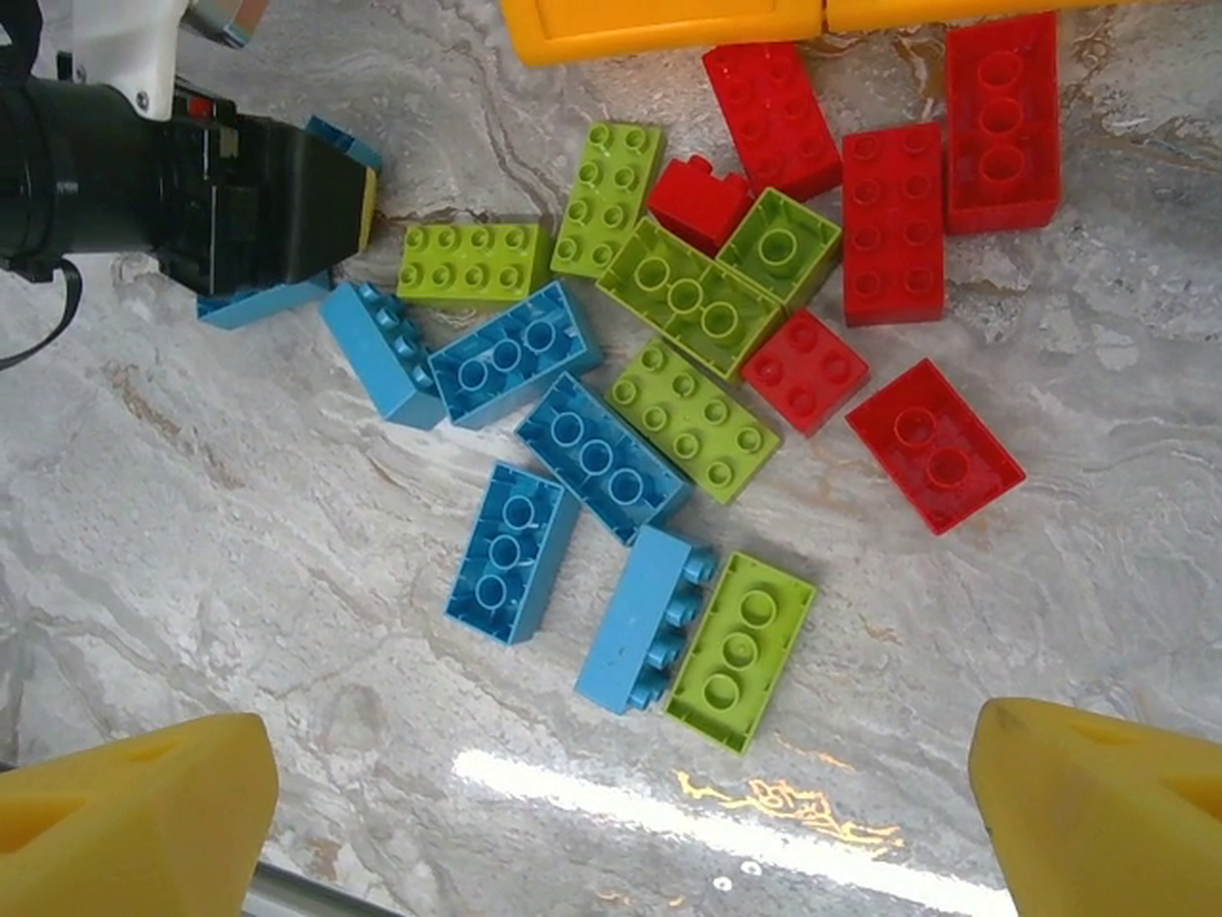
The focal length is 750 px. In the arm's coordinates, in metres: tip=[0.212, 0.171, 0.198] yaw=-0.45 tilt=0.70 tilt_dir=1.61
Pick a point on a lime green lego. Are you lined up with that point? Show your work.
Lime green lego: at (760, 602)
Where the gripper would land, going straight down: (813, 634)
Offset right in the picture ≈ -0.016 m
Offset up in the picture ≈ 0.012 m
Picture right, in the arm's axes = (cos(yaw), sin(yaw)) = (cos(-0.45), sin(-0.45)) = (0.900, -0.435)
Picture up, in the arm's axes = (-sin(yaw), cos(yaw)) = (0.435, 0.900)
Move = offset right × picture right + offset up × picture up = -0.016 × (0.900, -0.435) + 0.012 × (0.435, 0.900) = (-0.009, 0.018) m
New position = tip + move = (0.212, 0.171) + (-0.009, 0.018) = (0.203, 0.189) m
Length of the move = √((-0.009)² + 0.018²) = 0.02012 m
Lined up (within 0.02 m)? 0.02012 ≥ 0.02, so no
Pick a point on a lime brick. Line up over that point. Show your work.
Lime brick: at (621, 153)
Where the gripper would land, going straight down: (813, 634)
Offset right in the picture ≈ -0.060 m
Offset up in the picture ≈ 0.190 m
Picture right, in the arm's axes = (cos(yaw), sin(yaw)) = (cos(-0.45), sin(-0.45)) = (0.900, -0.435)
Picture up, in the arm's axes = (-sin(yaw), cos(yaw)) = (0.435, 0.900)
Move = offset right × picture right + offset up × picture up = -0.060 × (0.900, -0.435) + 0.190 × (0.435, 0.900) = (0.029, 0.197) m
New position = tip + move = (0.212, 0.171) + (0.029, 0.197) = (0.241, 0.368) m
Length of the move = √(0.029² + 0.197²) = 0.199 m
Lined up already (within 0.02 m)? 0.199 ≥ 0.02, so no
